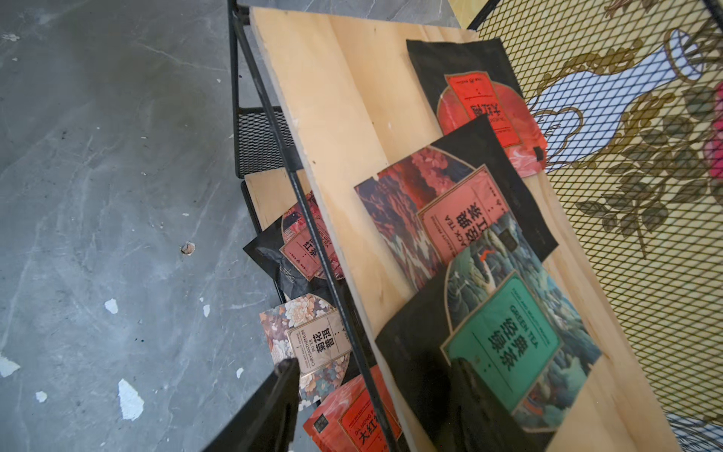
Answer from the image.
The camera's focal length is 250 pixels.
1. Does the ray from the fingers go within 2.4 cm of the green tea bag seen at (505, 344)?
Nope
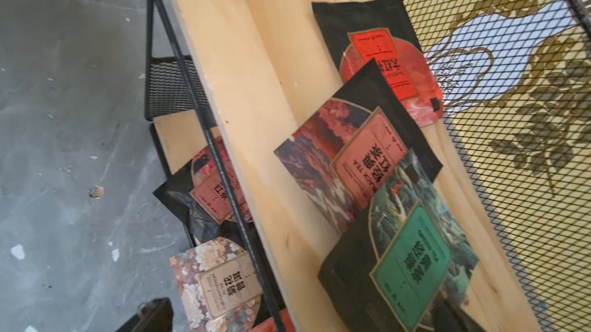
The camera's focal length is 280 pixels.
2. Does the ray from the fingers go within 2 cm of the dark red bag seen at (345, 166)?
Nope
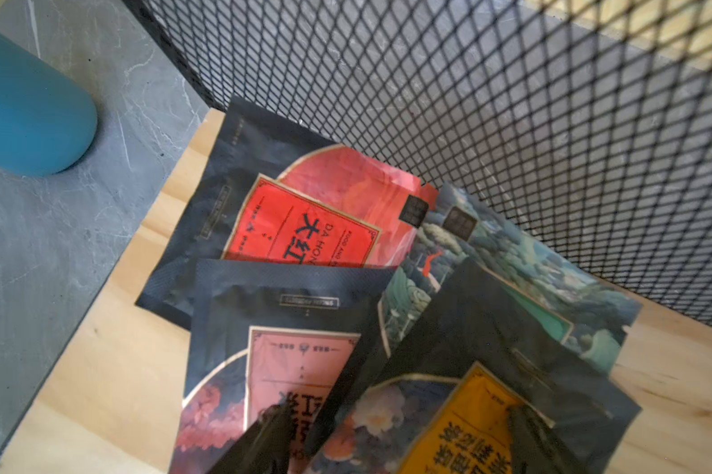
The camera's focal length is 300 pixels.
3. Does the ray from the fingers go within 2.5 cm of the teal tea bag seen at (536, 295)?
Nope
